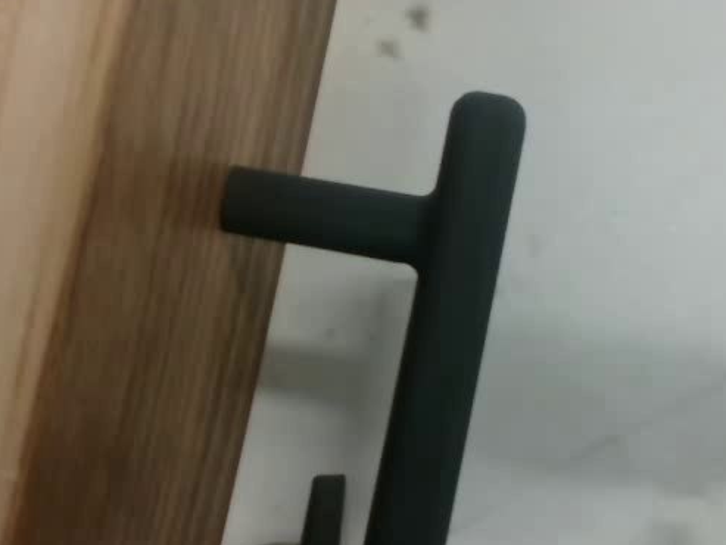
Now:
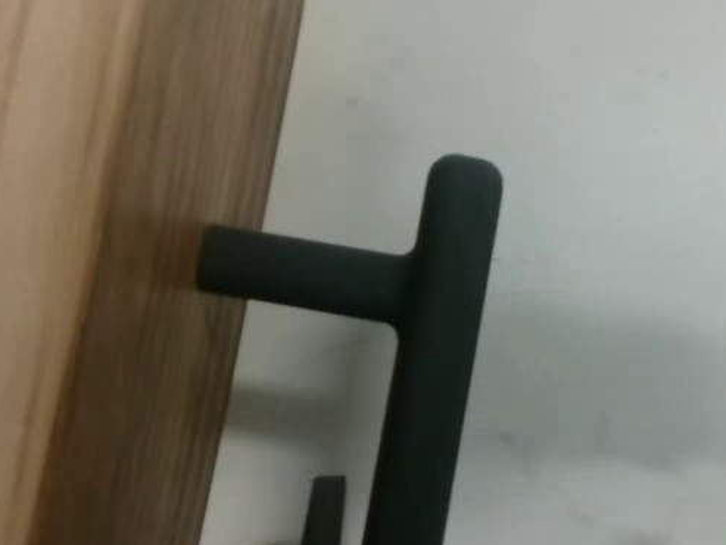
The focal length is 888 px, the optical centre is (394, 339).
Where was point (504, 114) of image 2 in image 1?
out of view
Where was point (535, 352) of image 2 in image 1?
out of view
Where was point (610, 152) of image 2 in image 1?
out of view
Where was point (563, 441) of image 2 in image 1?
out of view
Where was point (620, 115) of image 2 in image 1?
out of view
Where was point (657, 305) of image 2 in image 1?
out of view
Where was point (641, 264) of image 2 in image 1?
out of view
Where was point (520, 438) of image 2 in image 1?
out of view
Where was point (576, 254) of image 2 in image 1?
out of view
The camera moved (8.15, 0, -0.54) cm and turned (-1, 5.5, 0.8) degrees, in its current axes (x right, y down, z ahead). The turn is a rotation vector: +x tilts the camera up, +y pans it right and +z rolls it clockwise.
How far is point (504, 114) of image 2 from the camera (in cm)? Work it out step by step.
Match in image 1: out of view, so can't triangulate
Depth by eye ≈ 25.0 cm
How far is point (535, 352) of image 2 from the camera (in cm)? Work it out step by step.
Match in image 1: out of view, so can't triangulate
Depth by eye ≈ 24.5 cm
